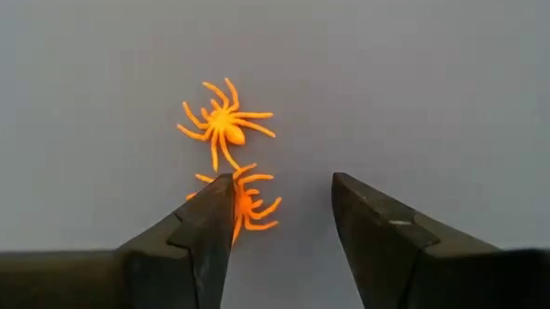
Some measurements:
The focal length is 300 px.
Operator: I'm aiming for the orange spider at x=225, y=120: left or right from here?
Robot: Left.
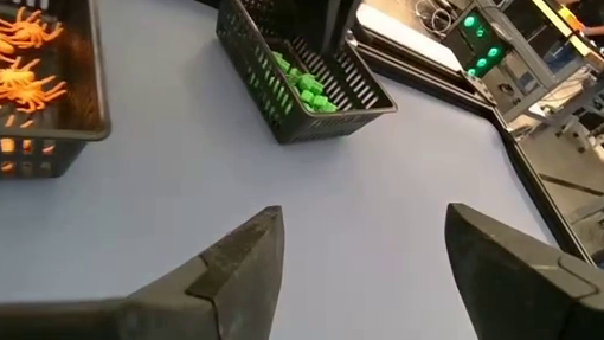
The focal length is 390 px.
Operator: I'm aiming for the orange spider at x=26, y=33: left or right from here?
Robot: Left.
